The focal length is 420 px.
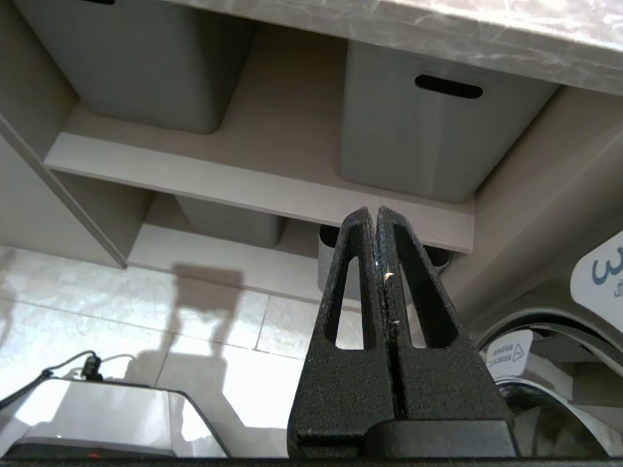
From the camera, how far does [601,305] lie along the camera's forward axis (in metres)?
0.325

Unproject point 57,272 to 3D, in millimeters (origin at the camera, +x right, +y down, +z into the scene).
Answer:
(-633, 98, 1089)

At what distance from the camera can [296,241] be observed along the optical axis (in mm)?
1108

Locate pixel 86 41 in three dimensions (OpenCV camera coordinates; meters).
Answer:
(-0.302, -0.258, 0.585)

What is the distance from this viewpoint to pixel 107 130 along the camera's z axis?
74.2 centimetres

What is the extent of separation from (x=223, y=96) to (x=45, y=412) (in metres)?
0.604

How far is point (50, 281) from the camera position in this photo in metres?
1.079

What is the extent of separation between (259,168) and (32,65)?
0.363m

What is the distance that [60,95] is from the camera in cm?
71.8

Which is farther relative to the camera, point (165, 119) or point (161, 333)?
point (161, 333)

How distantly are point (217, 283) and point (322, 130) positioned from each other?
52.4cm

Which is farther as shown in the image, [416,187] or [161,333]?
[161,333]

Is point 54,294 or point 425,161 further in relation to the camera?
point 54,294

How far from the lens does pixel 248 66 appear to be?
0.810 meters

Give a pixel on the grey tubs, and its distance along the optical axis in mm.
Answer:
(436, 143), 563 mm

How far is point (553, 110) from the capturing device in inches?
18.34

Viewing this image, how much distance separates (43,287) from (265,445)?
665mm

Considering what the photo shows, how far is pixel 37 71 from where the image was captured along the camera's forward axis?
2.170 ft
